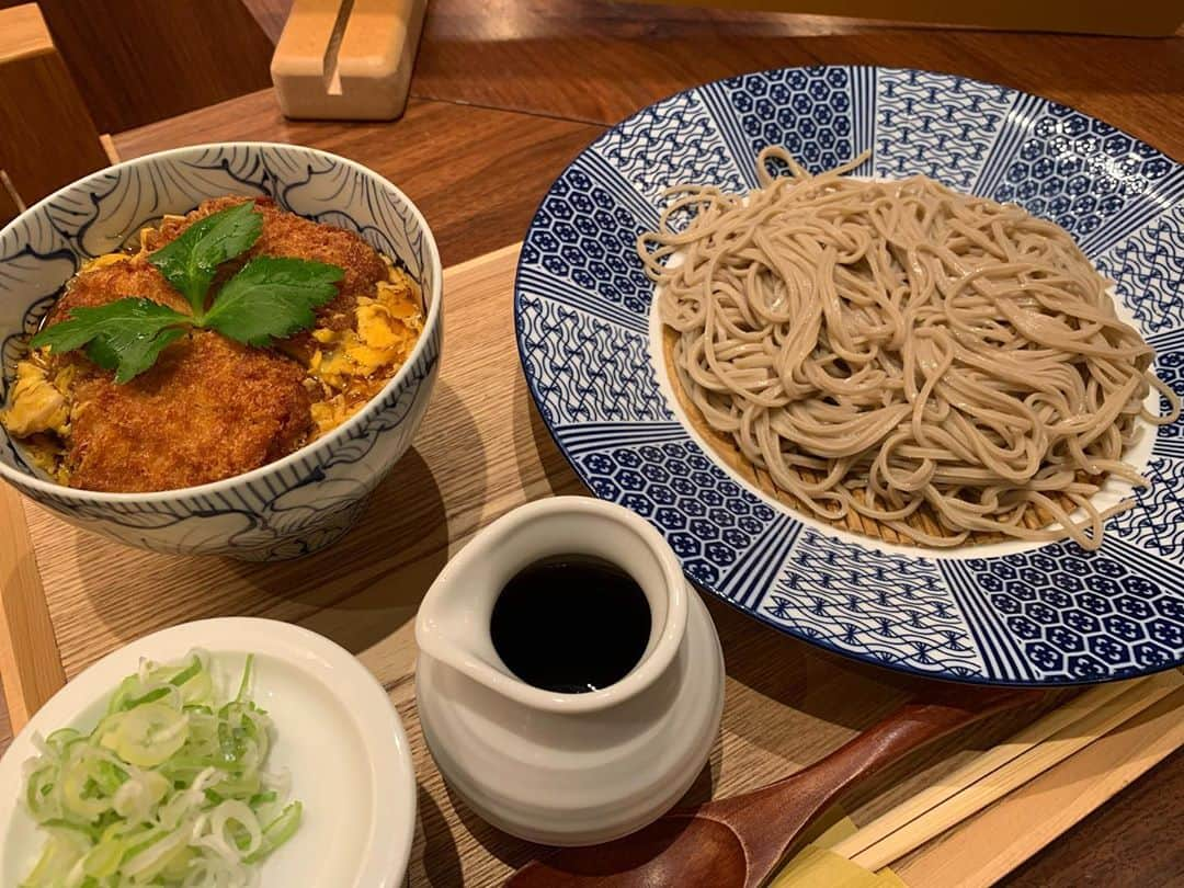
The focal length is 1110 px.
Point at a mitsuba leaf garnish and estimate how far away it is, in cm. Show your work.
Pixel: (193, 275)
Opposite edges: (32, 345), (336, 265)
Size in pixels = √((336 - 32)² + (345 - 265)²) = 314 px
True size ≈ 9.8 cm
Distance = focal length · true size / size in pixels = 1110 · 9.8 / 314 = 34.6 cm
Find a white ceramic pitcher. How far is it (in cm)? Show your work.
Pixel: (553, 729)
Opposite edges: (534, 502), (595, 841)
Size in pixels = √((595 - 534)² + (841 - 502)²) = 344 px
True size ≈ 9.1 cm
Distance = focal length · true size / size in pixels = 1110 · 9.1 / 344 = 29.4 cm
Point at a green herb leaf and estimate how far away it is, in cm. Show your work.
Pixel: (117, 334)
Opposite edges: (30, 340), (192, 322)
Size in pixels = √((192 - 30)² + (340 - 322)²) = 163 px
True size ≈ 5.0 cm
Distance = focal length · true size / size in pixels = 1110 · 5.0 / 163 = 34.0 cm
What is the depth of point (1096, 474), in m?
0.446
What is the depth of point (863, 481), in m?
0.458
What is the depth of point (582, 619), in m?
0.320
